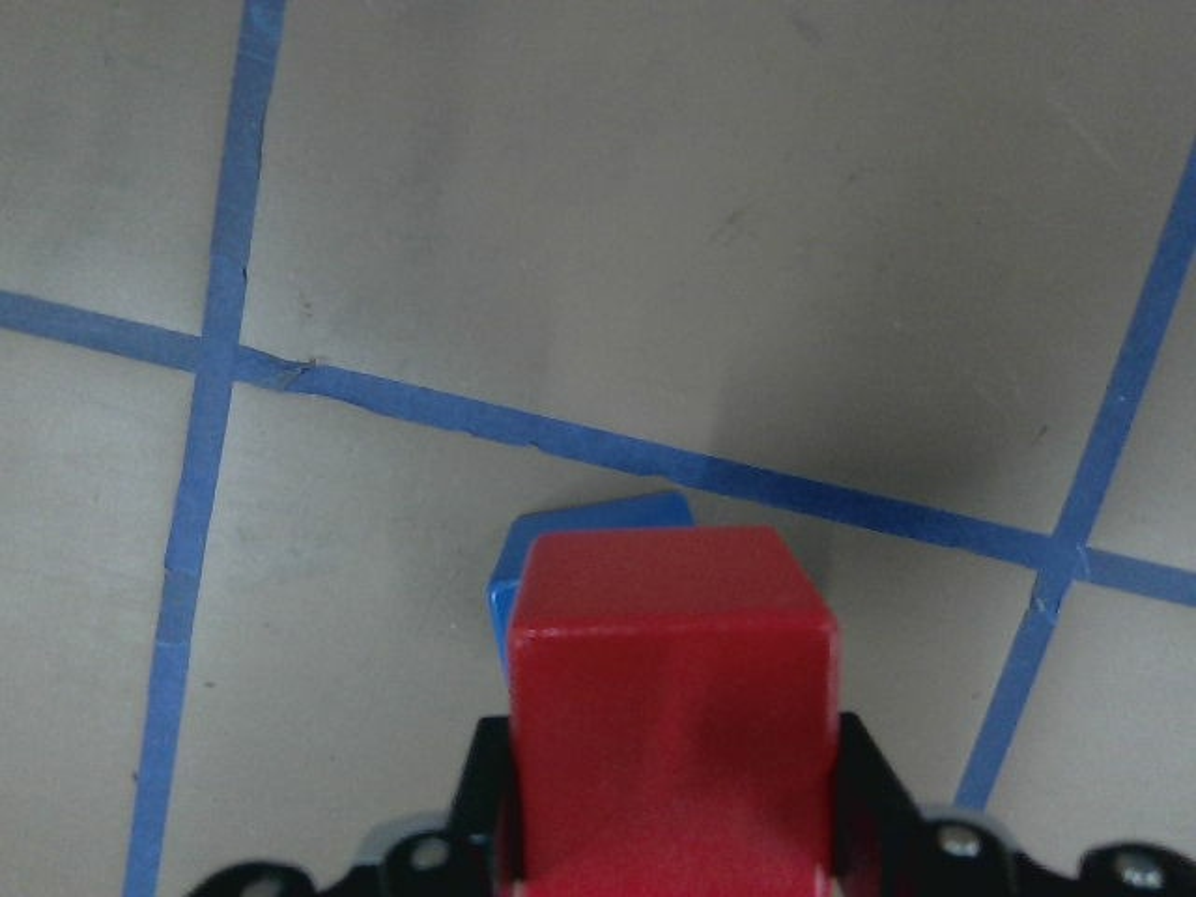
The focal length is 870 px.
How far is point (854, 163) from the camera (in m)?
0.219
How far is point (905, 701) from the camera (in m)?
0.252
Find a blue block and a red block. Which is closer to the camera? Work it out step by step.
Blue block: at (666, 509), depth: about 22.7 cm
Red block: at (675, 653), depth: about 13.2 cm
Compare the depths: 13.2 < 22.7
Closer: red block
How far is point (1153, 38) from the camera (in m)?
0.212
